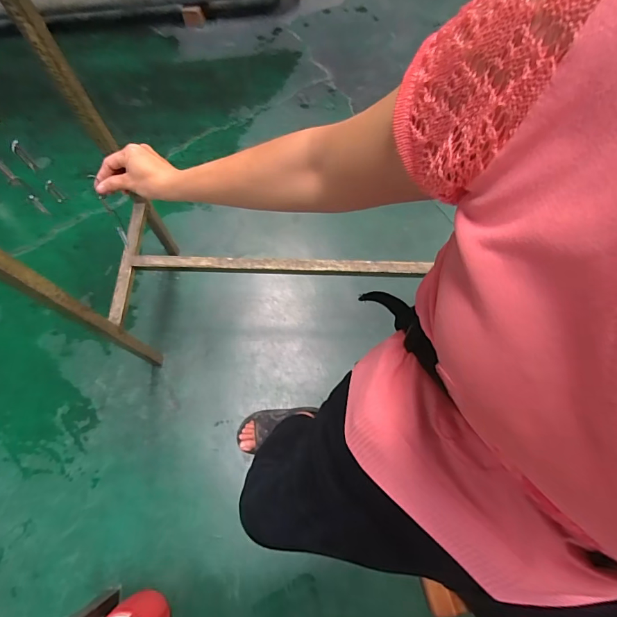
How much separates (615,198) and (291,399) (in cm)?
106.3

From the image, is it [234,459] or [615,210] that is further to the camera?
[234,459]

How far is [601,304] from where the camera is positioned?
0.541 ft

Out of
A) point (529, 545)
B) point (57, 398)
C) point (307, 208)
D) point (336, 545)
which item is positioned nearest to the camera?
point (529, 545)

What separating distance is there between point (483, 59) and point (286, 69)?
1835 mm

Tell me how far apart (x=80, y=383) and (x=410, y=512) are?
3.655 feet

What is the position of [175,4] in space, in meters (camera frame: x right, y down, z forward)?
(-0.644, -1.463, 1.657)

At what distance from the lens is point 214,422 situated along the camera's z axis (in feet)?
3.743

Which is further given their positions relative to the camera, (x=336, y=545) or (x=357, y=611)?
(x=357, y=611)

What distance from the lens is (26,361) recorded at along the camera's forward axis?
3.835 ft

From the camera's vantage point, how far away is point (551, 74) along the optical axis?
0.477 ft

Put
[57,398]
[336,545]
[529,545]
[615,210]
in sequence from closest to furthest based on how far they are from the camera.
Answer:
1. [615,210]
2. [529,545]
3. [336,545]
4. [57,398]

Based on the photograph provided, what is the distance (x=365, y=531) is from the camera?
0.449 meters

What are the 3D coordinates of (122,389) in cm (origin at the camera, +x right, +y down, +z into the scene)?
(-56.6, 23.4, 114.8)

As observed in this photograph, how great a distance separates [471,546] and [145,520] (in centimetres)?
96.2

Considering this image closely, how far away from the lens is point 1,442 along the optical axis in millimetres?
1080

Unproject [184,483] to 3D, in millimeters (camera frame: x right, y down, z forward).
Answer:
(-344, 459, 1073)

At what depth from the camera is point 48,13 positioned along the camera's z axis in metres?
1.573

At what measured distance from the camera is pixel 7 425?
1.099 metres

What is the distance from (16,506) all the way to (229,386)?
64.0 cm

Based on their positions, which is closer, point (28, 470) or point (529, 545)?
point (529, 545)

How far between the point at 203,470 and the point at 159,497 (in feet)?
0.421

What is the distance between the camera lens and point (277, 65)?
1654mm
